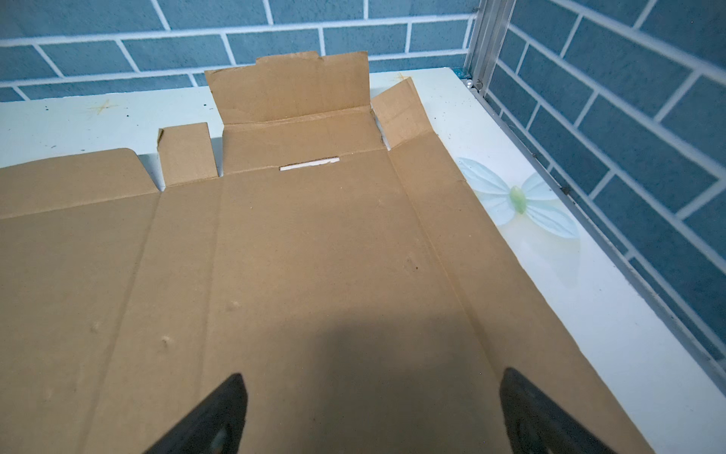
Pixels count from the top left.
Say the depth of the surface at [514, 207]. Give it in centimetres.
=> about 22.3 cm
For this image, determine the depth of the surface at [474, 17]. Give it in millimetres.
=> about 373 mm
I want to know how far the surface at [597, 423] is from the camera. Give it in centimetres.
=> about 12.8 cm
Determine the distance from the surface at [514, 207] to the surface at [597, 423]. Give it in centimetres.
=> about 14.7 cm
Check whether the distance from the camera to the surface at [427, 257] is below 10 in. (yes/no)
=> yes
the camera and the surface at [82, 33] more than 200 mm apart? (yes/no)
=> yes
